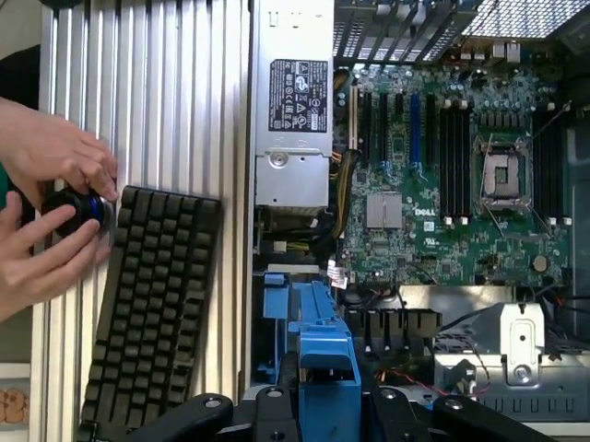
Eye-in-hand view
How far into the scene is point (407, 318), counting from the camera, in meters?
Around 0.391 m.
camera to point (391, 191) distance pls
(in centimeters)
Around 46.6 cm.
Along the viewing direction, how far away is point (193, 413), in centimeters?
Around 8.8 cm.
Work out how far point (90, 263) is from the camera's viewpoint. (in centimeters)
Around 45.9 cm.
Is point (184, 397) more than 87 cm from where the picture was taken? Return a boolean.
False
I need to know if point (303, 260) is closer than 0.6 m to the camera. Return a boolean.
True
